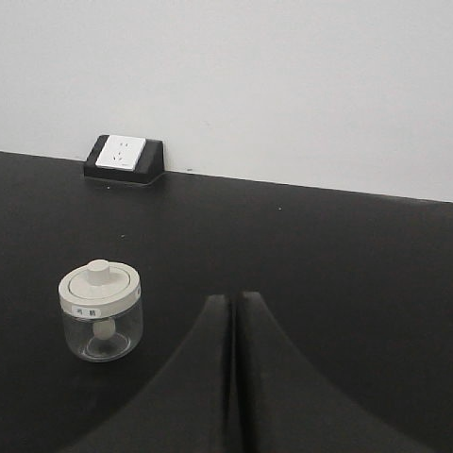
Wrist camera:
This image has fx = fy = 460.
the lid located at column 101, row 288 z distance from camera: 467 mm.
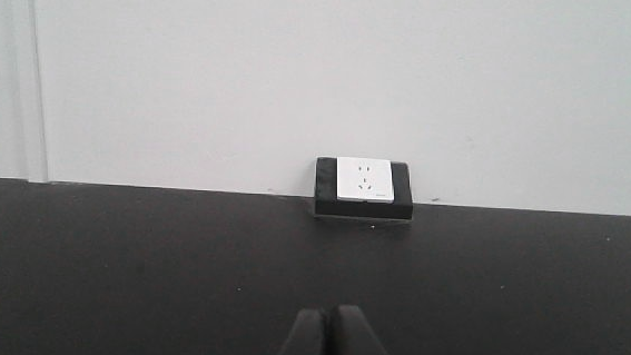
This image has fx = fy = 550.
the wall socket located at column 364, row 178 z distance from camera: 839 mm.
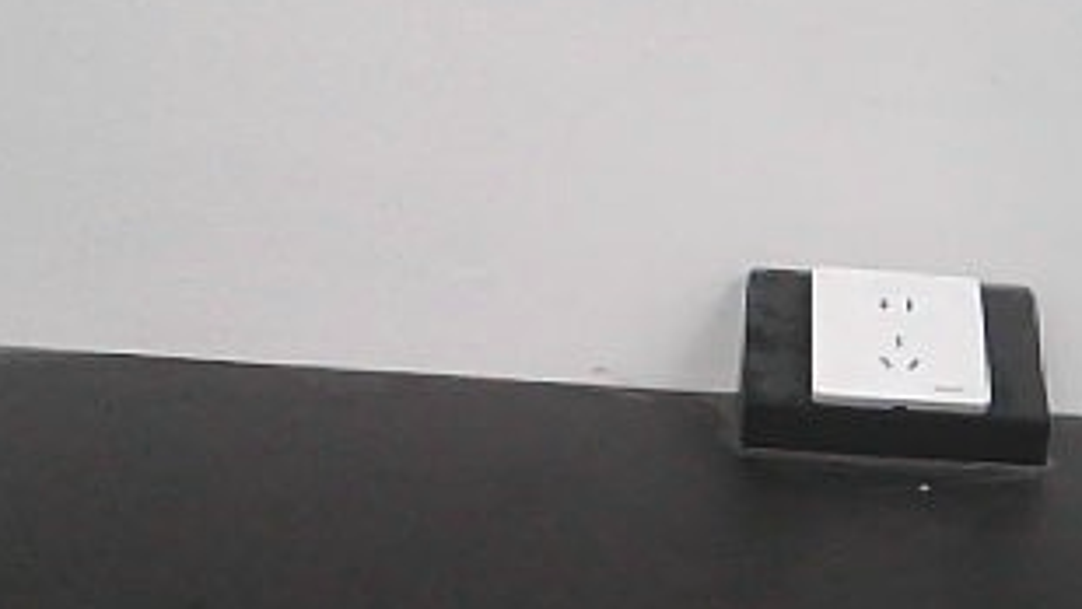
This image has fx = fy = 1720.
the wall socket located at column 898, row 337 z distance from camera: 836 mm.
